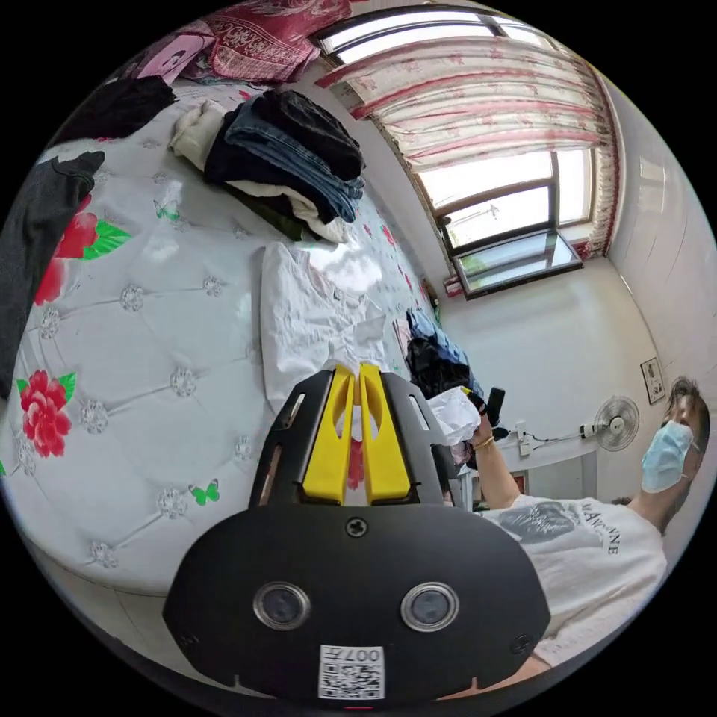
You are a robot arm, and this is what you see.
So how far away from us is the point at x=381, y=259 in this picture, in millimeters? About 1081 mm
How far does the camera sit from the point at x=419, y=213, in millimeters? About 1553 mm
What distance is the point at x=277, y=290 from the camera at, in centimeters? About 33.6 cm
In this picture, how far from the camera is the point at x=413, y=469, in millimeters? About 67 mm
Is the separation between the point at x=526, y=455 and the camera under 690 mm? No
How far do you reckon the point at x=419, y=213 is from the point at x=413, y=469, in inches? About 82.3 in
